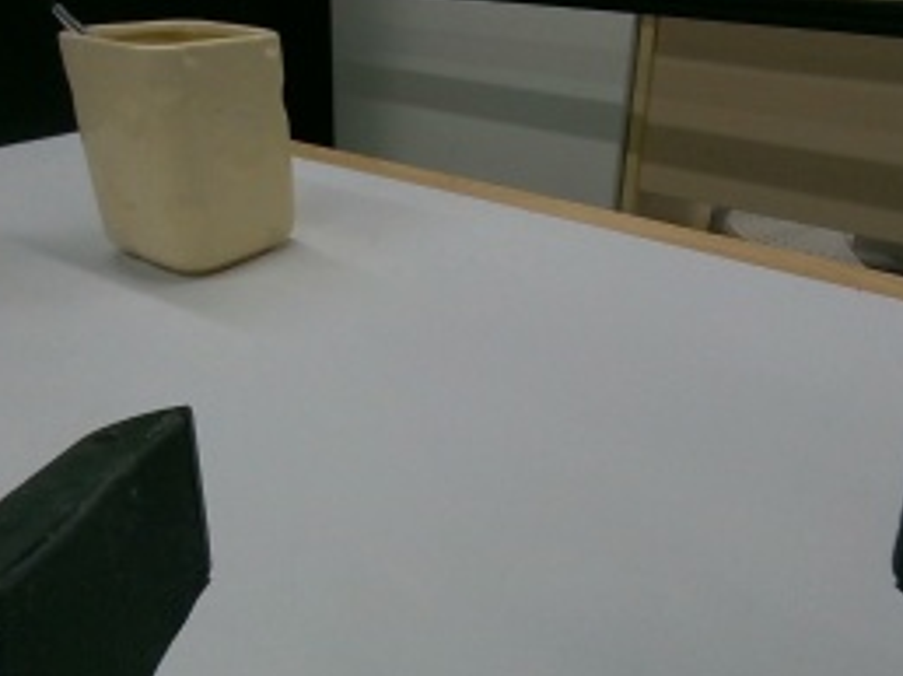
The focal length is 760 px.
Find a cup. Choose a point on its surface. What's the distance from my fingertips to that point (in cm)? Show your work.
Where the fingertips would meet: at (545, 432), depth ≈ 11.2 cm
Cup: at (183, 134), depth ≈ 34.4 cm
Ahead = object depth - fingertip depth = 34.4 - 11.2 = 23.2 cm
Right of the fingertips ≈ -14.6 cm
Down from the fingertips ≈ -12.1 cm
Total distance = √(ahead² + right² + down²) = √(23.2² + (-14.6)² + (-12.1)²) = 30.0 cm
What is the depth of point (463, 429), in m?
0.274
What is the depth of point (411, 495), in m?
0.241
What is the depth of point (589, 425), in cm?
27.8
